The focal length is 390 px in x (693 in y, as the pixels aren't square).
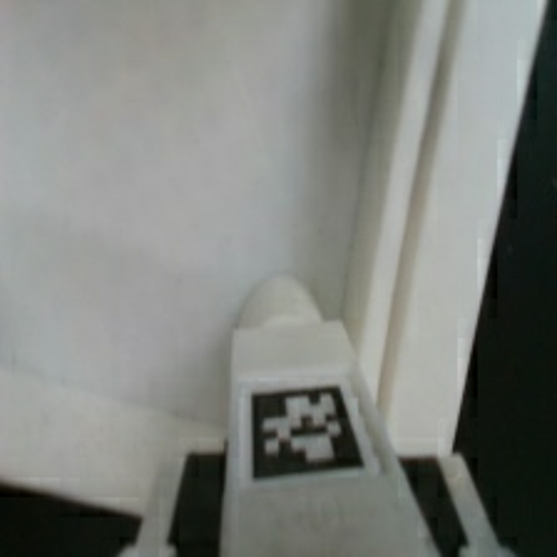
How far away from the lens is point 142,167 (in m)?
0.13

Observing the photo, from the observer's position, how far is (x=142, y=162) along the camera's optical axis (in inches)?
5.02

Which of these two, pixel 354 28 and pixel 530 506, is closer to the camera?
pixel 354 28

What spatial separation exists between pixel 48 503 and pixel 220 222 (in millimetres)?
88

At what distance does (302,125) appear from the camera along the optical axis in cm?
12.8

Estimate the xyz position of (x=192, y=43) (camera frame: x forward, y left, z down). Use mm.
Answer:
(123, 28, -40)

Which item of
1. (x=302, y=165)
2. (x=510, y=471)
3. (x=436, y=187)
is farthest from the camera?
(x=510, y=471)

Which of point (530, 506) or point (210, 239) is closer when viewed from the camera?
point (210, 239)

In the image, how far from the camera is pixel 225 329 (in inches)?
5.37

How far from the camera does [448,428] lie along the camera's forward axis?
0.12m

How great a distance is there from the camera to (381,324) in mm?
111

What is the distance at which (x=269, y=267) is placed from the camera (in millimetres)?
134

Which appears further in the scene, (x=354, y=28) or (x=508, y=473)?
(x=508, y=473)

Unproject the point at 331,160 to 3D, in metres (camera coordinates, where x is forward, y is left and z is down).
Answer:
(0.129, -0.016, -0.021)

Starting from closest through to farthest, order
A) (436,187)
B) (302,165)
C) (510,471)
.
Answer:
(436,187), (302,165), (510,471)

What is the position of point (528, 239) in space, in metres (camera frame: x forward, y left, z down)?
(0.138, -0.086, -0.007)

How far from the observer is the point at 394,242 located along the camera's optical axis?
0.353 ft

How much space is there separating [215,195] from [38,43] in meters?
0.06

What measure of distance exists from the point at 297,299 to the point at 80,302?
0.07 m

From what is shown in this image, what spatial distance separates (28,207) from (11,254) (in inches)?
0.45

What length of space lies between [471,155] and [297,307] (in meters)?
0.05

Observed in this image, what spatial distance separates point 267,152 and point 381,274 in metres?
0.04

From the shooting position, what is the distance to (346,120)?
0.13m
